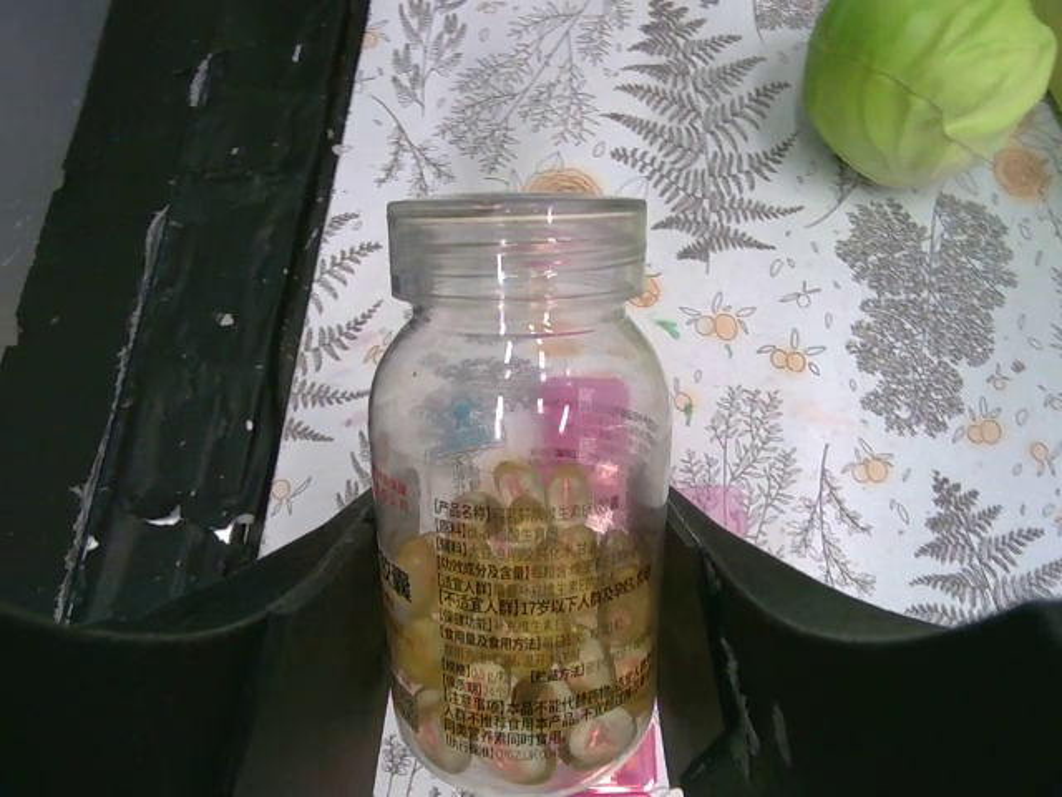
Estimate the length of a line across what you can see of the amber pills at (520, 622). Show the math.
True span ≈ 4.3 cm
Edges: (392, 634), (653, 611)
Apparent span = √((653 - 392)² + (634 - 611)²) = 262 px
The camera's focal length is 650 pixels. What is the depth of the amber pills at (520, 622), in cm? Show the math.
Distance from the camera = focal length · true span / apparent span = 650 · 4.3 / 262 = 10.7 cm
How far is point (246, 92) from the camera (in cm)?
33.0
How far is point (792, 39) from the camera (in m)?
0.347
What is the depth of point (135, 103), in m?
0.324
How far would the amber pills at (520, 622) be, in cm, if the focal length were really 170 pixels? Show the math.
Distance from the camera = focal length · true span / apparent span = 170 · 4.3 / 262 = 2.8 cm
